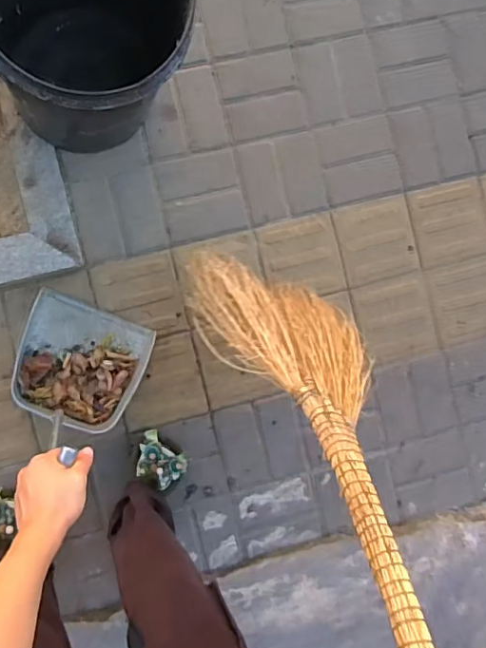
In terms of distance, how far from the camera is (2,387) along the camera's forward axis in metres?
1.14

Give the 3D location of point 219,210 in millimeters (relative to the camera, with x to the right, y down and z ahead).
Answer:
(-61, -269, 1248)

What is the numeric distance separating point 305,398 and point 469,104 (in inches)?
38.08

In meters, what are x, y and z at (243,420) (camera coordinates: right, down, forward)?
(-0.005, 0.229, 1.300)

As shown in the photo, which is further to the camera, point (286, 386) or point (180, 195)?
point (180, 195)

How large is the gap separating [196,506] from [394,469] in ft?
1.62

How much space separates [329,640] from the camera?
131.4 centimetres

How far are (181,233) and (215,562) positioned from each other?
30.95 inches

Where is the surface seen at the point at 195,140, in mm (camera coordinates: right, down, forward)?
(-115, -433, 1232)

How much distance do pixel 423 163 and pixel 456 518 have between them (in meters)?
0.88

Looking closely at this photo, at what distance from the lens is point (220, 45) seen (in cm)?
123.0

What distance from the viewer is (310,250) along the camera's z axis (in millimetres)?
1305

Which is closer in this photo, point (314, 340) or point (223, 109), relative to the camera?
point (314, 340)

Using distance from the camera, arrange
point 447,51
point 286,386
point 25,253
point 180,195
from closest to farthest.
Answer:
point 286,386
point 25,253
point 180,195
point 447,51

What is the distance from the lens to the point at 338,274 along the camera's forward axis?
1.33 meters

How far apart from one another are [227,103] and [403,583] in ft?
3.42

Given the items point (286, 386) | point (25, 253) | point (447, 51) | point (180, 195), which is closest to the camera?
point (286, 386)

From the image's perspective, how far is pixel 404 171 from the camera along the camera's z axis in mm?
1379

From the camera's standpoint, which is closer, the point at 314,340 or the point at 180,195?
the point at 314,340

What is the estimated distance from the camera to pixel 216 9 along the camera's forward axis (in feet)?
3.97

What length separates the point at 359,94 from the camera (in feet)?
4.38

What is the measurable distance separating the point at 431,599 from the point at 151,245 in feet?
3.51

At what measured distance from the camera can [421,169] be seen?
1.39 m
